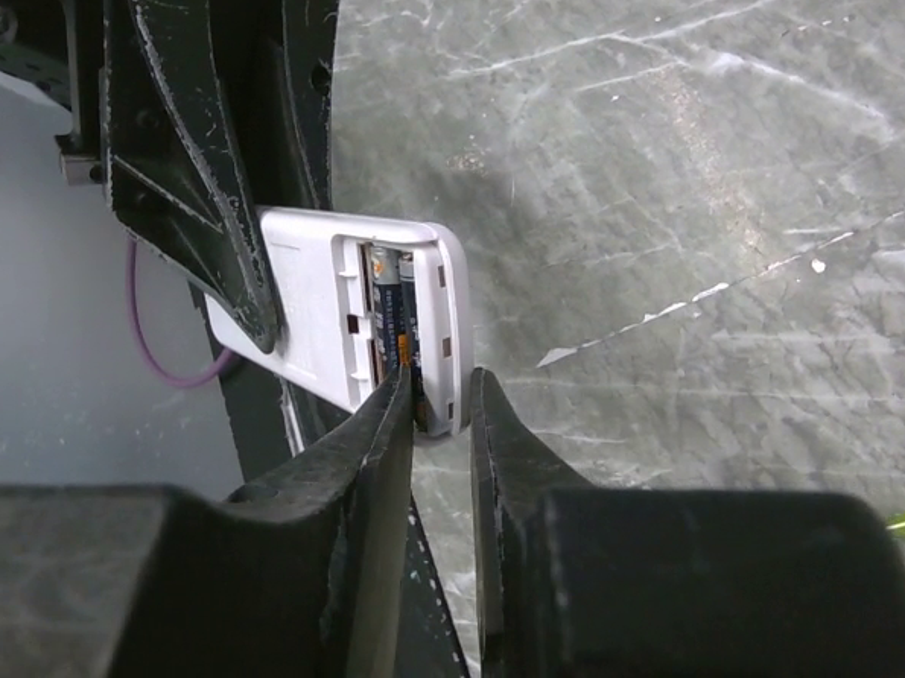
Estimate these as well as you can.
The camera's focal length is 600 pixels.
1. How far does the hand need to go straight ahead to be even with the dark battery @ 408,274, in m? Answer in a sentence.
Looking down the gripper's axis, the fingertips are behind the dark battery @ 408,274 by 0.013 m.
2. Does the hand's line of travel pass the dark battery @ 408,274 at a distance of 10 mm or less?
no
